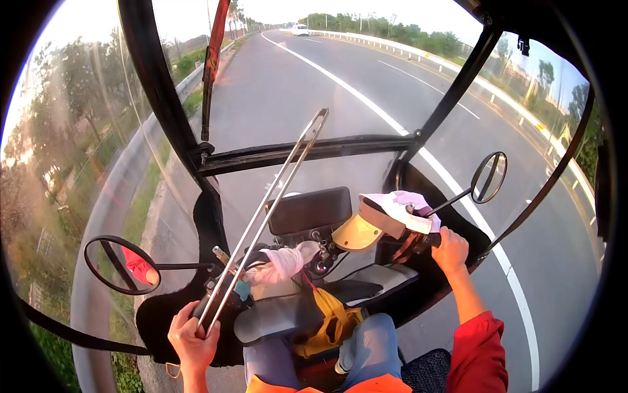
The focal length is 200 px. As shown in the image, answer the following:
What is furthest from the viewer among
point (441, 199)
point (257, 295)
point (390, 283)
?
point (257, 295)

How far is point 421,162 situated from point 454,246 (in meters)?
2.252

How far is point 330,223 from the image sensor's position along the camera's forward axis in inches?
21.22

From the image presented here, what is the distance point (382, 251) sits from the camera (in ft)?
3.024

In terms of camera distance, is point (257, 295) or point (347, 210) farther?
point (257, 295)

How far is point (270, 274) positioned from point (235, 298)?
0.111 m

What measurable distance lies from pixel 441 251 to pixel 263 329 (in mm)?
466

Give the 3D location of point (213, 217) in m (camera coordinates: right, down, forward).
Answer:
(-0.277, 0.076, 0.564)

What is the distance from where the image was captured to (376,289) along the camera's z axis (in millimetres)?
463

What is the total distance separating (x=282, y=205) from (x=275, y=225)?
0.057 meters

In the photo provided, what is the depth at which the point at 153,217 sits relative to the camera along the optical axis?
158.4cm

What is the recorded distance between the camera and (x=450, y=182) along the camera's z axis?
2.093 m

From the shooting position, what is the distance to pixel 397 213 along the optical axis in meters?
0.419

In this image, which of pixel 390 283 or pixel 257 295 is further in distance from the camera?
pixel 257 295

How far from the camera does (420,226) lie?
38.9 cm

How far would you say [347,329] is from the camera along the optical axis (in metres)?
0.621

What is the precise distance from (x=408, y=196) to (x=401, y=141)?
6.84 inches

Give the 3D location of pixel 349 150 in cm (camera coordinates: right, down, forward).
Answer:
(12.2, -11.3, 53.0)

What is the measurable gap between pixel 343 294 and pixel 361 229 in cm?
18.2

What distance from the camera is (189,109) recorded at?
2.830m

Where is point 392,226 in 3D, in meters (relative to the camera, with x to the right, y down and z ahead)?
(0.200, 0.079, 0.426)

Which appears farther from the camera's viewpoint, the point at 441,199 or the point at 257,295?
the point at 257,295

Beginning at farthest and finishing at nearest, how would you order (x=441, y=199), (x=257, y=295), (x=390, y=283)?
1. (x=257, y=295)
2. (x=441, y=199)
3. (x=390, y=283)
